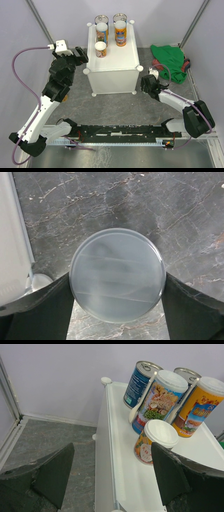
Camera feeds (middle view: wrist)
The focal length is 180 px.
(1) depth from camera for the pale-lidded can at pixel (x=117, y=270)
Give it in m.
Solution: 0.124
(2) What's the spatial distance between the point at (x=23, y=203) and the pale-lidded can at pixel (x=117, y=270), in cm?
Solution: 13.7
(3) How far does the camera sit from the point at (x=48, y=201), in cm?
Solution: 19.2
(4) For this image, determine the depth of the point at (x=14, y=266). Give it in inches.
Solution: 6.4
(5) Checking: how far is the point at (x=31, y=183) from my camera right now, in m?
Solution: 0.191
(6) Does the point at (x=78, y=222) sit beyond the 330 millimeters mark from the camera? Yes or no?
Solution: no
